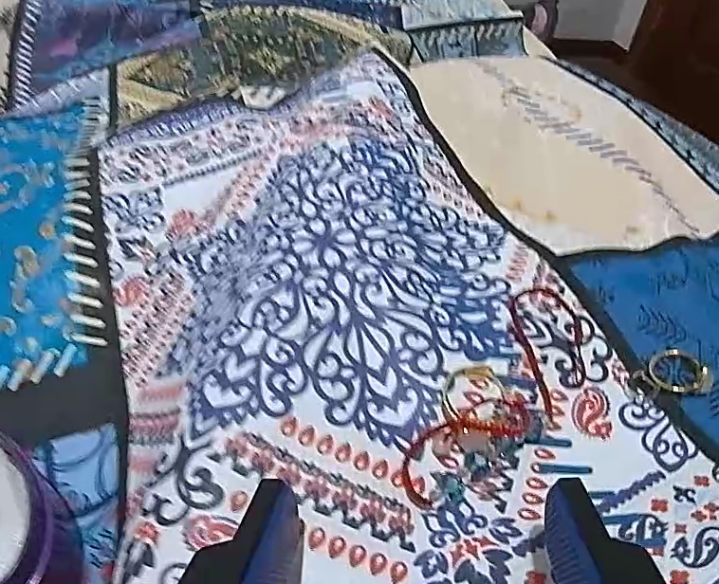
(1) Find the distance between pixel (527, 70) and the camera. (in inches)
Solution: 15.2 in
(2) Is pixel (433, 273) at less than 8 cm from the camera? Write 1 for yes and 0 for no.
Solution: 0
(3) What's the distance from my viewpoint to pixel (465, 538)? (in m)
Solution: 0.128 m
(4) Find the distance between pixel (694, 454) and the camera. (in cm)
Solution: 14.1 cm
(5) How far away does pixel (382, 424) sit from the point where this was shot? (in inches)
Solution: 5.9 in
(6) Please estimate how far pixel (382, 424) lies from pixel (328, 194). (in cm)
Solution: 8.8 cm
